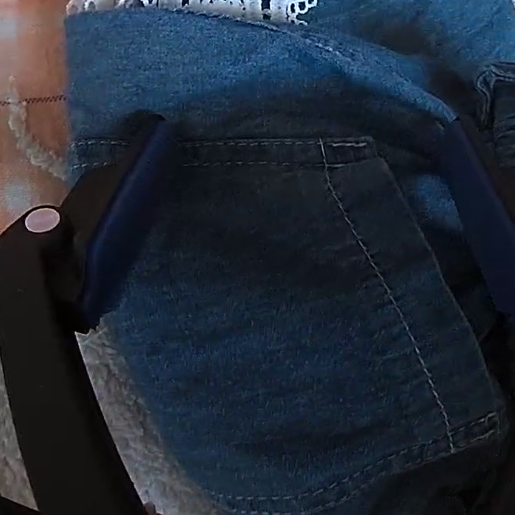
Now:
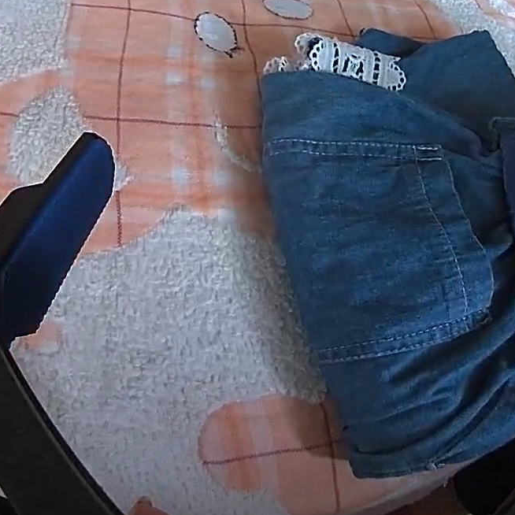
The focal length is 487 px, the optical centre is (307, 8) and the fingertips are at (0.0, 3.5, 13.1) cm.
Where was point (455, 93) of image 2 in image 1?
[409, 1]
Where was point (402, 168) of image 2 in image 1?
[302, 182]
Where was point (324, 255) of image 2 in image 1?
[176, 356]
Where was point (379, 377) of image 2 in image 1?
out of view
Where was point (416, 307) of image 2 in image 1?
[355, 435]
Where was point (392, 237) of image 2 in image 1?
[292, 320]
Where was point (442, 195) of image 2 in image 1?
[383, 220]
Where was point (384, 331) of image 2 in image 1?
[305, 482]
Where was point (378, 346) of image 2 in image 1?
[298, 502]
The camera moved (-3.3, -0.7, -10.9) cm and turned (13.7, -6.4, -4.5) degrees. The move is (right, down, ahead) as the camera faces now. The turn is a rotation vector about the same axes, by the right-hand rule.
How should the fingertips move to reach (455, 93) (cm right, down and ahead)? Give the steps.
In image 1: (409, 1)
Lens distortion: too large to triangulate
Estimated depth ≈ 28.4 cm
Right of the camera ≈ 9.0 cm
Down from the camera ≈ 5.2 cm
From the fingertips = (right, down, depth) − fingertips = (9.0, 5.2, 28.4) − (0.0, 3.5, 13.1) = (9.0, 1.7, 15.3) cm
Is that point where the fingertips would close? no
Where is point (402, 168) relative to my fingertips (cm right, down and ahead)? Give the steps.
In image 1: (302, 182)
Lens distortion: small
With the camera's turn undone = (302, 182) rotated by (-13.7, 6.4, 4.5) degrees = (339, 331)
Shift in y = 331 − 168 = 163 px
Pixels from centre = 331 − 8 = 323 px
Depth = (focal length × move down − pixels from centre × move ahead) / shift = (487 × (-0.7) − 323 × (-10.9)) / 163 = (-340.9 − (-3520.7)) / 163 = 3179.8 / 163 = 19.5 cm
Right of the camera ≈ 4.0 cm
Down from the camera ≈ 6.8 cm
From the fingertips = (right, down, depth) − fingertips = (4.0, 6.8, 19.5) − (0.0, 3.5, 13.1) = (4.0, 3.3, 6.4) cm
Is that point where the fingertips would close? no
